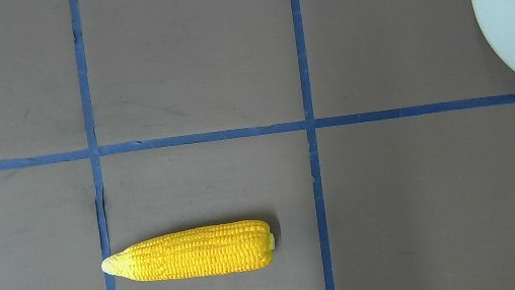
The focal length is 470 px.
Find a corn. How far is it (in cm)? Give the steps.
Location: (237, 245)
Endpoints: (101, 268), (274, 241)
Apparent size = sqrt((274 - 101)**2 + (268 - 241)**2) = 175 px
Actual size ~ 18.7 cm
Depth = focal length * actual size / apparent size = 470 * 18.7 / 175 = 50.2 cm
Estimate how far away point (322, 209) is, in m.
0.511
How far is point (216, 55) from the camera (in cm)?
51.1
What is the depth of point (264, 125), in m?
0.511
